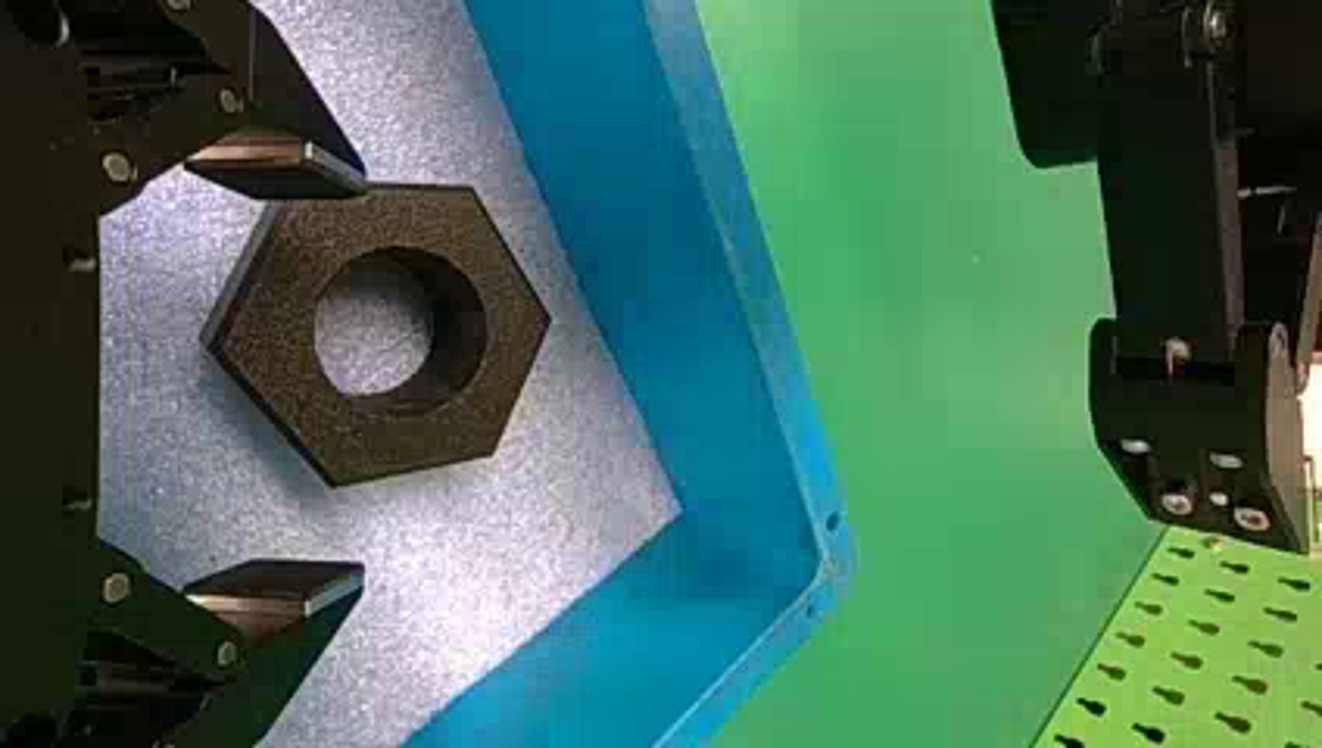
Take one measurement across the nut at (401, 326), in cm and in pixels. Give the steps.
Actual size ~ 9.4 cm
Edge pixels: (221, 364), (539, 298)
Apparent size = sqrt((539 - 221)**2 + (364 - 298)**2) = 325 px
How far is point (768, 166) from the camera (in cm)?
35.7
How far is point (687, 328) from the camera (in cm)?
24.9
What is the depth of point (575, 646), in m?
0.27
